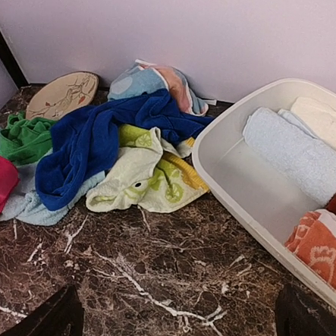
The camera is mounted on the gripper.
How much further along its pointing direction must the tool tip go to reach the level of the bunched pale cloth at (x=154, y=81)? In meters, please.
0.395 m.
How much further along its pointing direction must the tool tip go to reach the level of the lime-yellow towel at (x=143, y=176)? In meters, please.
0.266 m.
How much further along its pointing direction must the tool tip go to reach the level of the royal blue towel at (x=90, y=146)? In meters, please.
0.301 m.
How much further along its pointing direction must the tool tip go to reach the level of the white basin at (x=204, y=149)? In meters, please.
0.264 m.
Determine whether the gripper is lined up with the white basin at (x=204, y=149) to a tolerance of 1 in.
No.
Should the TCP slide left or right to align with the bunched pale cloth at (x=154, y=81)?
Left.
